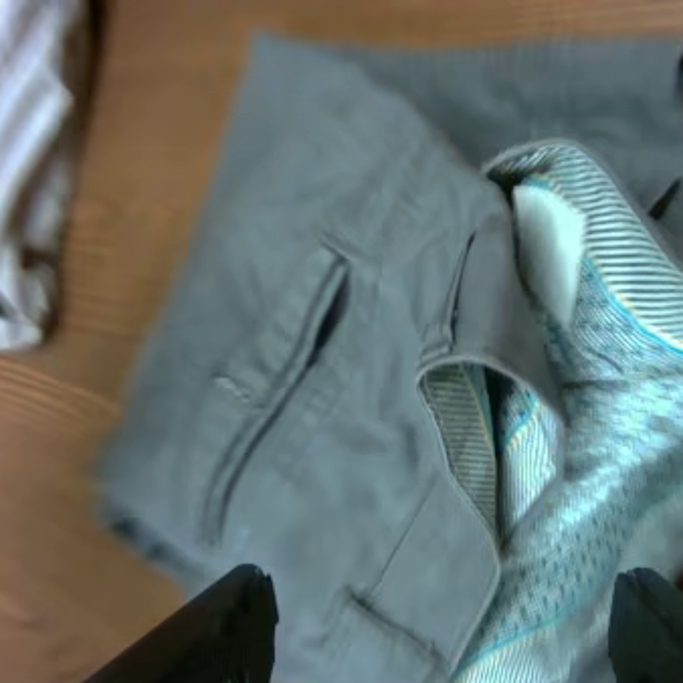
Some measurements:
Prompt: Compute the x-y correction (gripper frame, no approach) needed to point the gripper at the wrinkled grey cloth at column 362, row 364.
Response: left 2.7 cm / down 2.3 cm

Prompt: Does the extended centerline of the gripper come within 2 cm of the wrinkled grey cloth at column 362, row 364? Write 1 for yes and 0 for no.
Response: 0

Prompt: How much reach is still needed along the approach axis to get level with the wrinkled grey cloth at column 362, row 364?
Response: 13.1 cm

